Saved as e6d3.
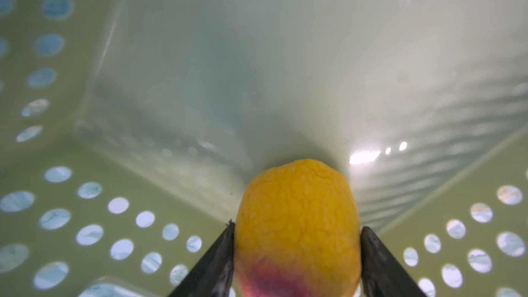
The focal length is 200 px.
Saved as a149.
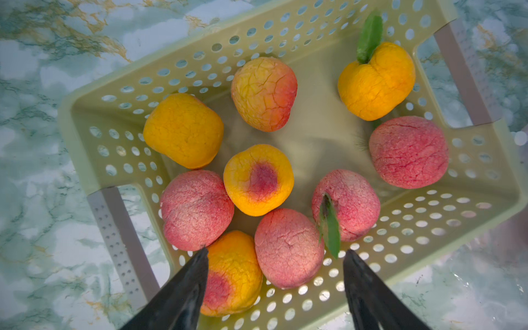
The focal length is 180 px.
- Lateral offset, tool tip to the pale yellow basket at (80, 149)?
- left by 131 mm
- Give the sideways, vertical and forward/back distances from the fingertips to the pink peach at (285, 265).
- right by 11 mm / down by 62 mm / forward by 38 mm
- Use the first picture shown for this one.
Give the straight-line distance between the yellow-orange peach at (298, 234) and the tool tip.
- ~20 mm
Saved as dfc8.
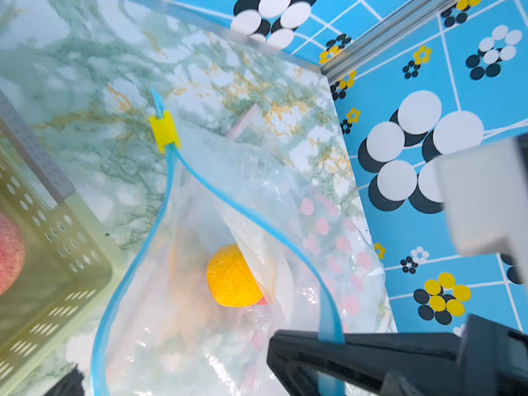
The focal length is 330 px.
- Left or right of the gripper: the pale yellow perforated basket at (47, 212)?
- left
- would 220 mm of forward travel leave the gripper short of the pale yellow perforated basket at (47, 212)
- no
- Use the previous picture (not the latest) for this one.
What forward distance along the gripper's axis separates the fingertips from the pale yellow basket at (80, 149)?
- ~52 mm
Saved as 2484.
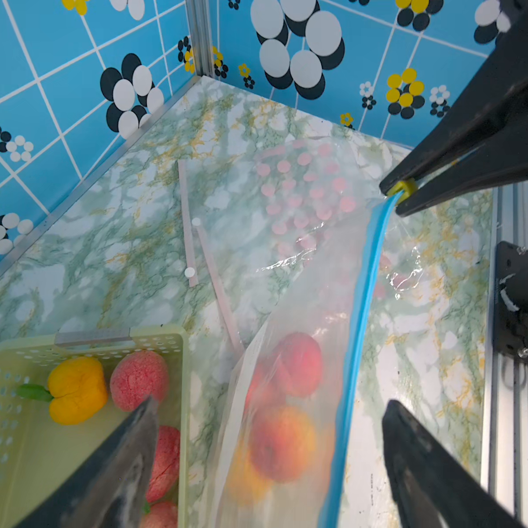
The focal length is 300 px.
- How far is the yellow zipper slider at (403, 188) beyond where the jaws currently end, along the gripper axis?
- ~74 mm
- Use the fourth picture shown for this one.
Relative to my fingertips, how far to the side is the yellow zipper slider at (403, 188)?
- right by 65 mm
